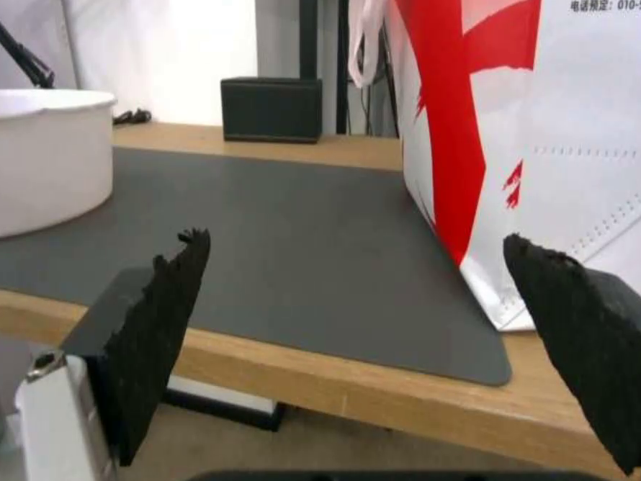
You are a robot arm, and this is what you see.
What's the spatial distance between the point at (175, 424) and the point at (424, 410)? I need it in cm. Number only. 128.2
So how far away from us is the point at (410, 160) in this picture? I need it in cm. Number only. 33.8
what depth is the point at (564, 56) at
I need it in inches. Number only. 7.8
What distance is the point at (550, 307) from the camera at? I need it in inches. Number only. 3.9
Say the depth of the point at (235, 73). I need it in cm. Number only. 87.9
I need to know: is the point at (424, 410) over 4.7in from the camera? yes
